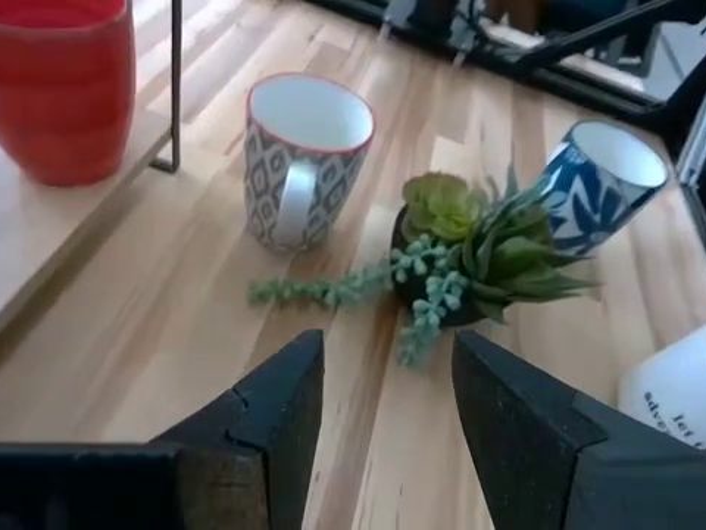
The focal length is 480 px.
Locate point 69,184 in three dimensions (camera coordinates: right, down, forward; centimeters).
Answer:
(-17.4, -4.9, 29.1)

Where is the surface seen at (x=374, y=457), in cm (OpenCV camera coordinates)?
(1.3, 11.4, 28.1)

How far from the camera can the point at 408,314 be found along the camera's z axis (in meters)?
0.354

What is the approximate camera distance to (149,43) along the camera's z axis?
19.49 inches

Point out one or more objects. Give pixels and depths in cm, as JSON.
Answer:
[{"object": "red mug", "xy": [37, 81], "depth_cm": 22.5}]

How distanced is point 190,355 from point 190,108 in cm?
25.8

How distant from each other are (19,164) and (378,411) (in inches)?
10.21

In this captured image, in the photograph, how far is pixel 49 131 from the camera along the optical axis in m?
0.249

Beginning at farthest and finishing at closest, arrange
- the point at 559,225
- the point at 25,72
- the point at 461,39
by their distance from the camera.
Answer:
the point at 461,39, the point at 559,225, the point at 25,72

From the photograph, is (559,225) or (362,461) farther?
(559,225)

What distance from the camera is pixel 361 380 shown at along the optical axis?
0.311m

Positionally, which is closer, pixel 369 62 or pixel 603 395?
pixel 603 395

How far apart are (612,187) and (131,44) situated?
1.096 ft

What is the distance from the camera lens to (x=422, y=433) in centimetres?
29.8

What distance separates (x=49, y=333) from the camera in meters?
0.278

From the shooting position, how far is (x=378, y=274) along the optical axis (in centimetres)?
32.3

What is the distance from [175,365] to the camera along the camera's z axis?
0.936 ft

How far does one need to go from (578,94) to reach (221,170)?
1.709 feet
